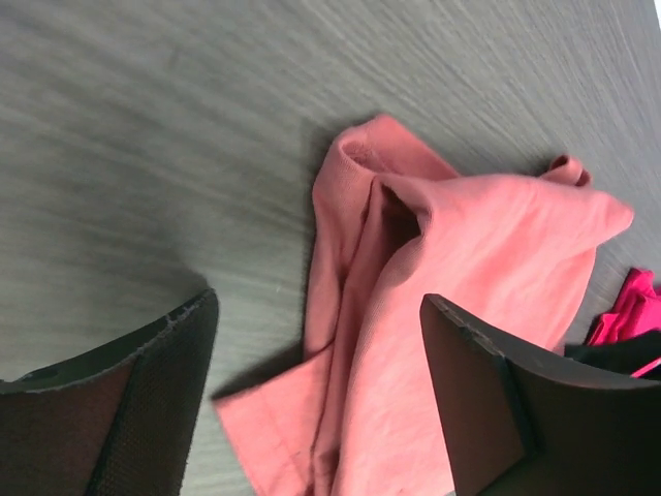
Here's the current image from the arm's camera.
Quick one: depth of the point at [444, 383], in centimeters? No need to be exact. Roughly 12 cm.
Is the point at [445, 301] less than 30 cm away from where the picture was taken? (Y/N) Y
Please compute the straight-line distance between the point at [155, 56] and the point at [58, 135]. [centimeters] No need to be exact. Around 3 cm, point to point.
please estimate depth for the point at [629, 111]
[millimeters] It's about 330 mm away.
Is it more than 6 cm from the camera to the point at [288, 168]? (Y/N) Y
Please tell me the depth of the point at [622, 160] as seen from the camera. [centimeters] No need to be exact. 35 cm.
